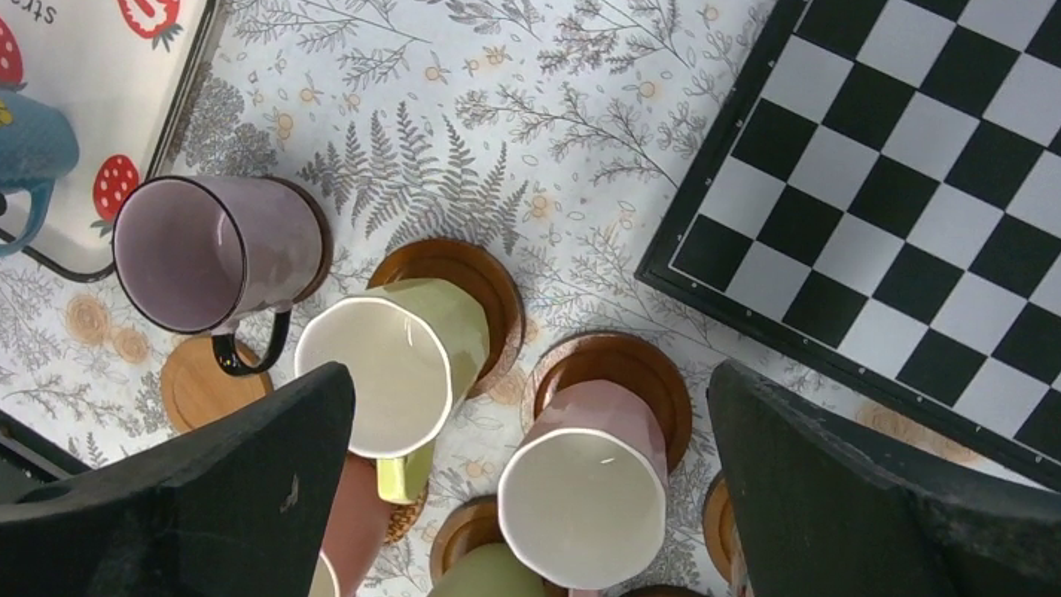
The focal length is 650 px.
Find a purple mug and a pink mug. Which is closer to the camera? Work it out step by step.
Purple mug: pixel (201, 247), depth: about 42.7 cm
Pink mug: pixel (590, 469), depth: about 31.7 cm
Comparison: 31.7 < 42.7
Closer: pink mug
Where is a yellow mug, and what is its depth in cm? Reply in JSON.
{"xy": [396, 359], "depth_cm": 38.6}
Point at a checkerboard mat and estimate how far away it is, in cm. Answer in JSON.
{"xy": [967, 151], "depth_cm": 33.9}
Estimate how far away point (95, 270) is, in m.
0.475
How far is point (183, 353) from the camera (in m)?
0.471
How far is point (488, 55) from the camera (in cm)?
39.9
